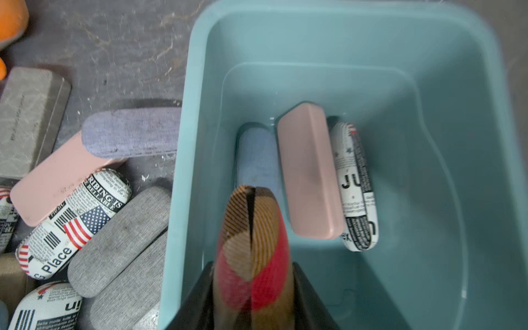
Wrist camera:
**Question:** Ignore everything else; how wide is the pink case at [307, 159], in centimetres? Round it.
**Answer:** Just about 7 cm.

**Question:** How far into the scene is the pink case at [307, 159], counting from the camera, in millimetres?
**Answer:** 227 mm.

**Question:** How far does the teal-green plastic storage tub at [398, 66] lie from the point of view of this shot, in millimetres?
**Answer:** The camera is 175 mm from the teal-green plastic storage tub at [398, 66].

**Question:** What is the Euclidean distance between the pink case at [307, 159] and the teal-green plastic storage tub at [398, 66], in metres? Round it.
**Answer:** About 0.12 m apart.

